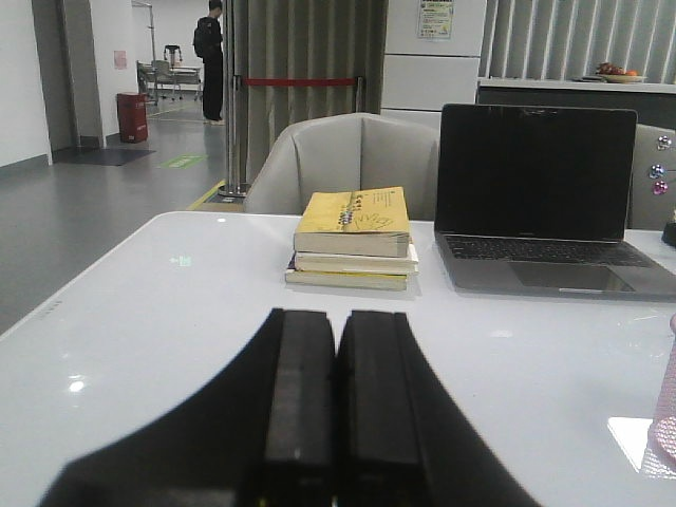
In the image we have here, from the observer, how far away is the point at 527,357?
0.503m

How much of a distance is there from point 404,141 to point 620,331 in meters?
0.601

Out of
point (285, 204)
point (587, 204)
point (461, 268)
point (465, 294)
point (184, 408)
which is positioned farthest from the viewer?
point (285, 204)

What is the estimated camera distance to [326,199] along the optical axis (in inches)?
31.38

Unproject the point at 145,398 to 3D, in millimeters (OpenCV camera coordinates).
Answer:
(-157, 137, 423)

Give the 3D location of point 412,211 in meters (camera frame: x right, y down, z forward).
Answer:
(0.152, -0.038, 1.069)

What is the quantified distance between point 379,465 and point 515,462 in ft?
1.147

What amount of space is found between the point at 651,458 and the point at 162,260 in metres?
0.588

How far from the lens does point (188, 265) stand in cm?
69.6

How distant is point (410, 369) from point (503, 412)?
37.2cm

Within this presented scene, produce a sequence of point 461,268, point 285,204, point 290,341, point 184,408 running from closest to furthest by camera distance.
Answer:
point 184,408
point 290,341
point 461,268
point 285,204

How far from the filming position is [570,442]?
0.391 meters

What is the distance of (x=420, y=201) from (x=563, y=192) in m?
0.306

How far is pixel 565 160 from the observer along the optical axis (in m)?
0.810

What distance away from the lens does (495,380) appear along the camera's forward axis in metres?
0.462

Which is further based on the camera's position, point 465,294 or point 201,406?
point 465,294

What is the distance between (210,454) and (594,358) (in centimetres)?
52.0

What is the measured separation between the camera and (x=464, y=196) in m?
0.824

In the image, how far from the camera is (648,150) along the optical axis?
107.5cm

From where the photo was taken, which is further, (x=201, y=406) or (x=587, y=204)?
(x=587, y=204)

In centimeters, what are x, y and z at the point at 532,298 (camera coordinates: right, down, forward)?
(23.5, 8.3, 63.1)

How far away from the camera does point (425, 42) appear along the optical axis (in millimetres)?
3078

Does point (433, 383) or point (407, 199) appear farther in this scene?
point (407, 199)
